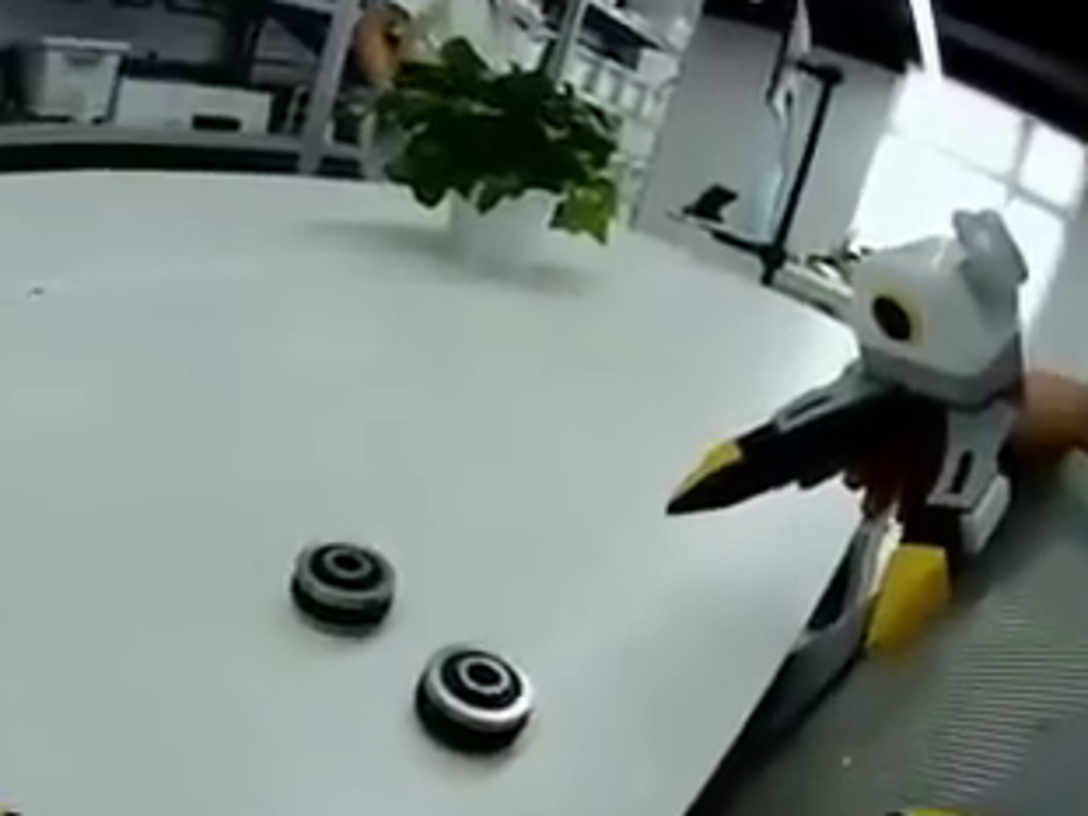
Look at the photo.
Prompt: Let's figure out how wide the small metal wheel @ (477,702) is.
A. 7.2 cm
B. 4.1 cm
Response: B

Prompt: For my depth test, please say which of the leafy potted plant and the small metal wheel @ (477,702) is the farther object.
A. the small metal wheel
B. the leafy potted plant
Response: B

